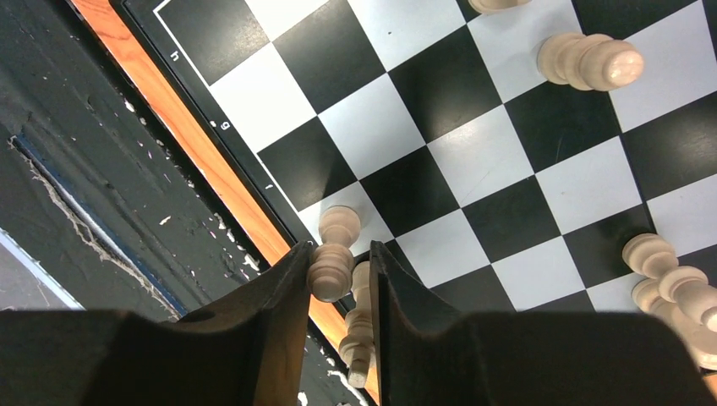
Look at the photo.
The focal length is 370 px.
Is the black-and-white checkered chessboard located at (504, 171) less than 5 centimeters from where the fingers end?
No.
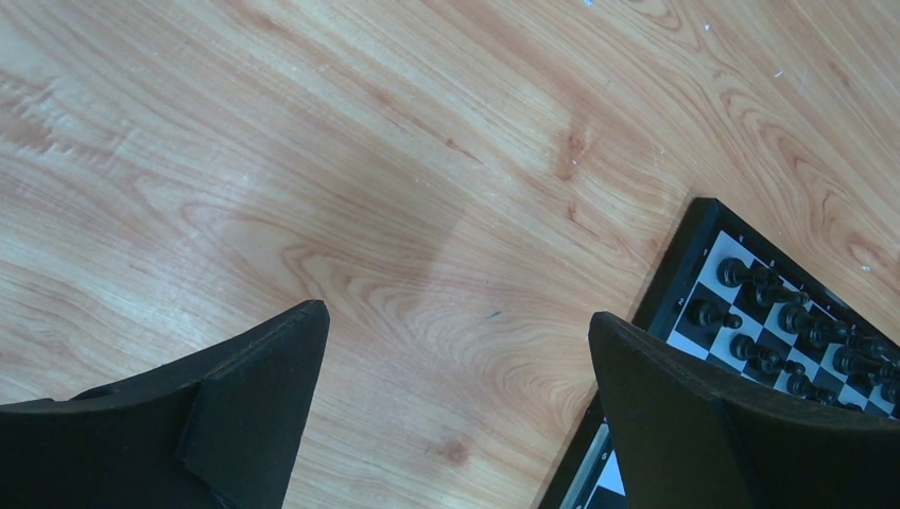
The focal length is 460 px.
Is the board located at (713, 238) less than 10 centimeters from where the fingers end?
No.
